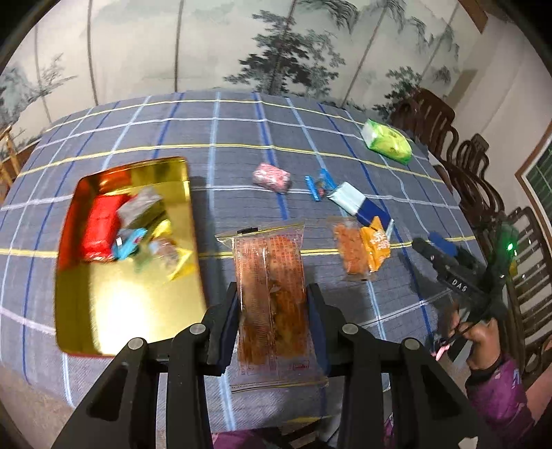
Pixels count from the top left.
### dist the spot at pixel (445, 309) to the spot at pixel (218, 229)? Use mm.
About 411 mm.

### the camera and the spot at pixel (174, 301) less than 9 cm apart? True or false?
False.

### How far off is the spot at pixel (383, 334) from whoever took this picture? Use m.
About 0.235 m.

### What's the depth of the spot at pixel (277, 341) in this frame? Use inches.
About 4.0 in.

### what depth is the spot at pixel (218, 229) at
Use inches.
About 10.5 in.

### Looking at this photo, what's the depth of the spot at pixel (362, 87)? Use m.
About 1.005 m.

